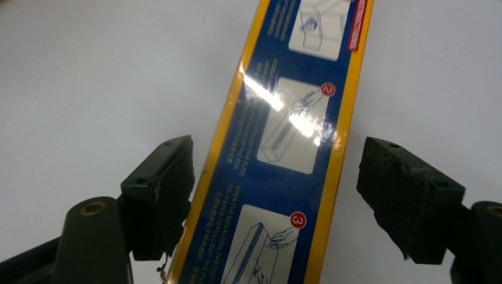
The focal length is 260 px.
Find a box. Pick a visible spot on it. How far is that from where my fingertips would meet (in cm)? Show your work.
Where the fingertips would meet: at (270, 156), depth: about 11.2 cm
Box: at (255, 238), depth: about 9.1 cm
Ahead = object depth - fingertip depth = 9.1 - 11.2 = -2.1 cm
Right of the fingertips: about -0.7 cm
Down from the fingertips: about 2.8 cm
Total distance = sqrt(ahead^2 + right^2 + down^2) = sqrt((-2.1)^2 + (-0.7)^2 + 2.8^2) = 3.6 cm
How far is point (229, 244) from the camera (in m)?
0.09
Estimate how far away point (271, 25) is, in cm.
11.3
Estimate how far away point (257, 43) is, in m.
0.11
